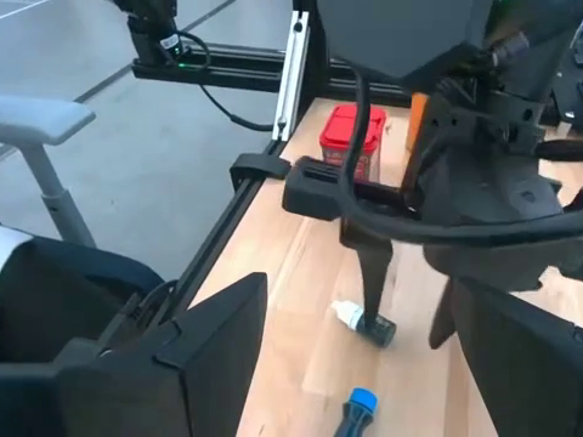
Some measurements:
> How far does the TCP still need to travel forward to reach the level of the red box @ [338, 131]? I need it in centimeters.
23.4
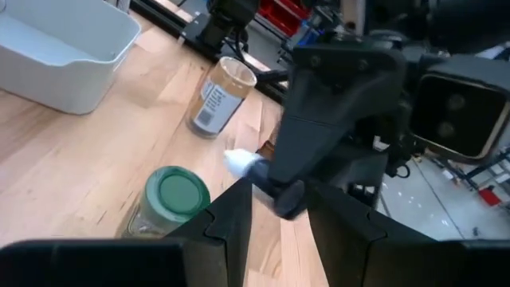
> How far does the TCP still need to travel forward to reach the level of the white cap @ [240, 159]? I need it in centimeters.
2.2
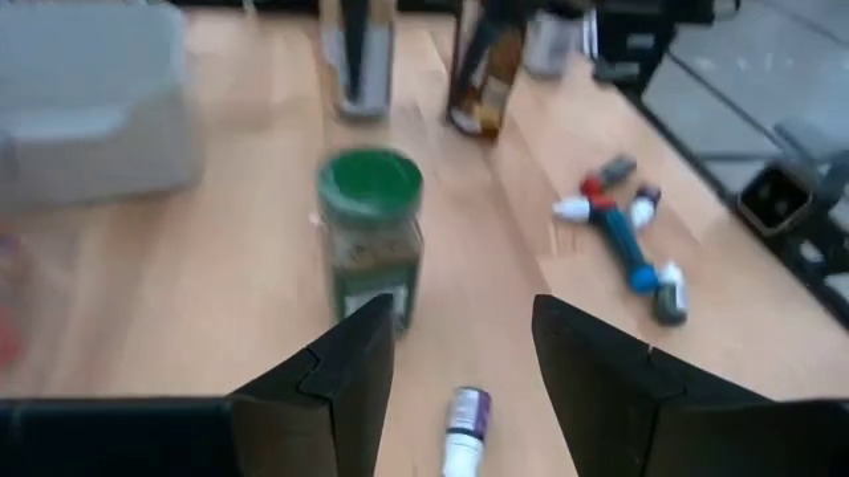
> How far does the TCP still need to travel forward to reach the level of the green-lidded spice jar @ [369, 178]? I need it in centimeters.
8.2
